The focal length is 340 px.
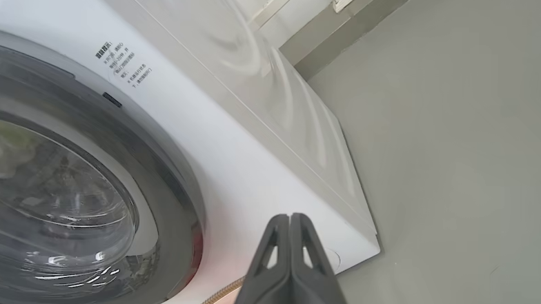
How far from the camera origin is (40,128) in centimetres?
32.6

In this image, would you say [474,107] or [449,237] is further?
[474,107]

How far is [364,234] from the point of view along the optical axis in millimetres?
468

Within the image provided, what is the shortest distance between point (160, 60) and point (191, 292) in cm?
39.0

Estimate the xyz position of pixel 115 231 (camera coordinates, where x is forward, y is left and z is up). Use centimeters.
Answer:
(46.3, 21.2, -11.0)

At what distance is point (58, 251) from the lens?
503 mm

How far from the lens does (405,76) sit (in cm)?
73.1

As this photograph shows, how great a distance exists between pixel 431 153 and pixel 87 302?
23.23 inches

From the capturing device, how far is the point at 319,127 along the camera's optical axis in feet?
1.962

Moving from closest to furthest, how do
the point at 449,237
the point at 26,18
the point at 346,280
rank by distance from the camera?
the point at 26,18, the point at 449,237, the point at 346,280

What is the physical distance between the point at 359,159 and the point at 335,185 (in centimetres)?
20.5

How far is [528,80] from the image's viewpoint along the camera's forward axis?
1.689ft

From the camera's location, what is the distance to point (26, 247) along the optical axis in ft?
1.627

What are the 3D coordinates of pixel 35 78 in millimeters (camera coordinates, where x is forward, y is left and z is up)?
(286, 196, 61)

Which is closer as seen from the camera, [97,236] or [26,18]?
[26,18]

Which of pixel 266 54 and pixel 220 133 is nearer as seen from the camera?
pixel 220 133

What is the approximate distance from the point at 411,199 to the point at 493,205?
0.396ft

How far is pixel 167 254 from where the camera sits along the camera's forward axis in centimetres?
42.6

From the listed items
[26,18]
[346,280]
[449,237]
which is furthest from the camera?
[346,280]

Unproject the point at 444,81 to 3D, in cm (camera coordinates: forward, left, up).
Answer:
(64.3, -33.1, 13.4)

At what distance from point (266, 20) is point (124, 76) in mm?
742

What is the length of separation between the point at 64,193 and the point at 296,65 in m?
0.691

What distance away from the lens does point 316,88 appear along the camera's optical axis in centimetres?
97.5
